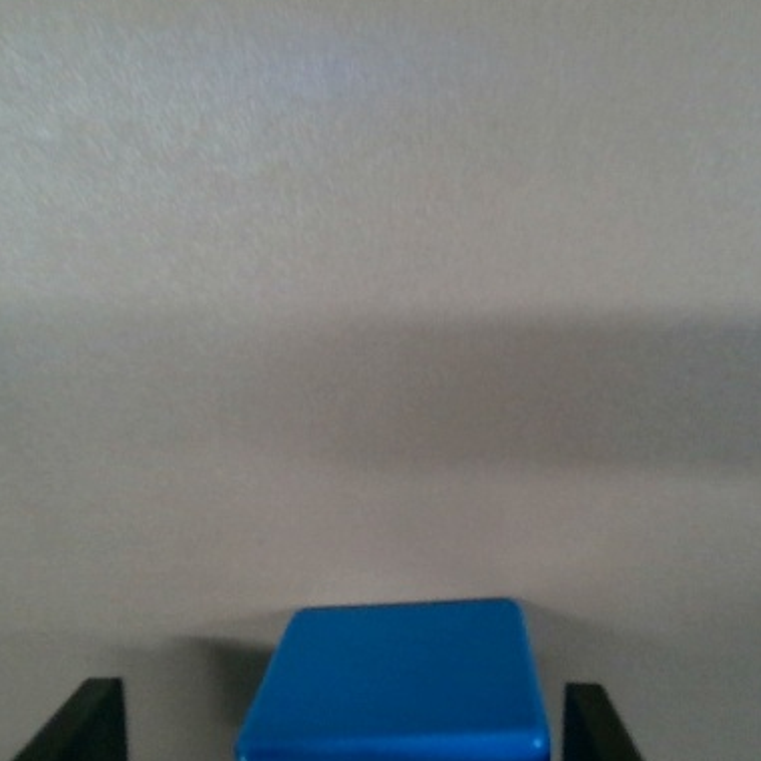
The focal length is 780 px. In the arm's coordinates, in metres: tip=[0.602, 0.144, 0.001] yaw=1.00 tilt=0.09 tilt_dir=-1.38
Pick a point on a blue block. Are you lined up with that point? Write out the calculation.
Blue block: at (390, 751)
Going straight down, the gripper lands at: (353, 705)
Gap right in the image ≈ 0.011 m
Gap up in the image ≈ 0.016 m (as if seen from straight overhead; perspective puts the point's pixel below the landing spot)
Image right, in the arm's axes = (cos(yaw), sin(yaw)) = (cos(1.00), sin(1.00)) = (0.540, 0.841)
Image up, in the arm's axes = (-sin(yaw), cos(yaw)) = (-0.841, 0.540)
Move = gap right × image right + gap up × image up = 0.011 × (0.540, 0.841) + 0.016 × (-0.841, 0.540) = (-0.008, 0.018) m
Target = tip + move = (0.602, 0.144) + (-0.008, 0.018) = (0.594, 0.162) m
Distance to move = √((-0.008)² + 0.018²) = 0.01970 m
Lined up (within 0.02 m)? 0.01970 < 0.02, so yes
